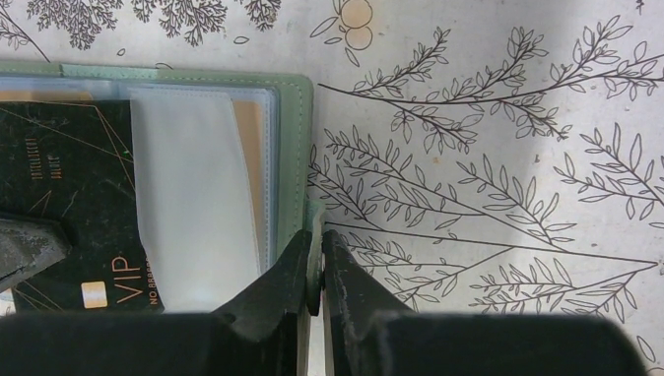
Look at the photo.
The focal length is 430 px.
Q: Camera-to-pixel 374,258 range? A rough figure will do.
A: 150 millimeters.
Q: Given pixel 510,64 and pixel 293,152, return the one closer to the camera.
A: Pixel 510,64.
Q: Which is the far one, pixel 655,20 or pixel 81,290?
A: Pixel 81,290.
